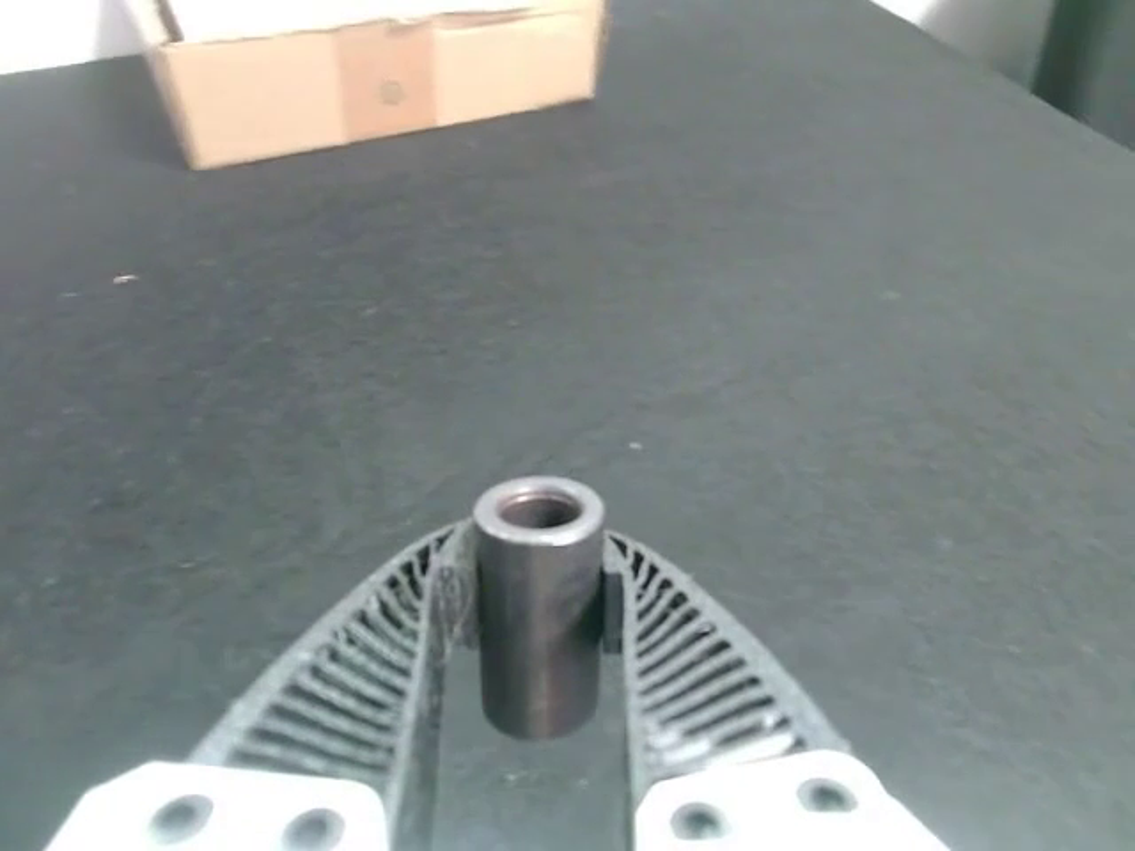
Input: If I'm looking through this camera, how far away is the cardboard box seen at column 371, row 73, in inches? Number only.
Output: 13.0
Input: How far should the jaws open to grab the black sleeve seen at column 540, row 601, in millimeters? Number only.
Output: 19
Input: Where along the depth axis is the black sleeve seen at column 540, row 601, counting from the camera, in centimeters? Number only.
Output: 11.7
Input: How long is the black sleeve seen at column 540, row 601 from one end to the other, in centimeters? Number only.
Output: 4.1
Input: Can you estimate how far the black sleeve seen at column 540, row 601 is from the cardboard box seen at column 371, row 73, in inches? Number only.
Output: 11.0
